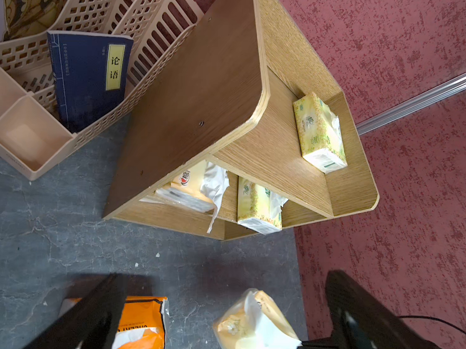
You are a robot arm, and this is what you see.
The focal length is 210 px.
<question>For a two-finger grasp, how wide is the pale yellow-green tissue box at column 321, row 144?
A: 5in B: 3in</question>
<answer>B: 3in</answer>
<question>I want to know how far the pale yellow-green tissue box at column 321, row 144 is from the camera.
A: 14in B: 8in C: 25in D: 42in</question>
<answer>A: 14in</answer>
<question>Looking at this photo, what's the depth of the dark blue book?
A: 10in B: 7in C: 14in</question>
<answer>C: 14in</answer>
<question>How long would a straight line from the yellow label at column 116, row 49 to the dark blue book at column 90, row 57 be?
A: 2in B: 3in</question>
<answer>A: 2in</answer>
